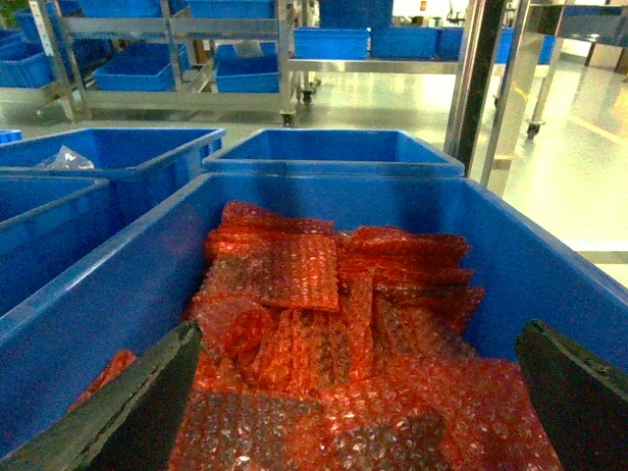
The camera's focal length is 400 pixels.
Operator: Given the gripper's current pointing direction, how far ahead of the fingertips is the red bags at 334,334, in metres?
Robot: About 0.179 m, forward only.
